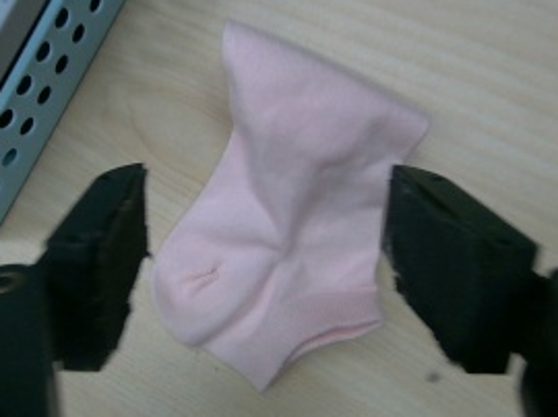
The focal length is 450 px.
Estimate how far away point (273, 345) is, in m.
0.188
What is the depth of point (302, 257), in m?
0.190
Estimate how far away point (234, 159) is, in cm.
19.7
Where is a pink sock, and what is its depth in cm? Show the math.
Location: (265, 261)
Endpoints: (242, 373), (336, 67)
Apparent span = √((336 − 242)² + (373 − 67)²) = 320 px
True span ≈ 13.4 cm
Depth = focal length × true span ÷ apparent span = 450 × 13.4 ÷ 320 = 18.8 cm
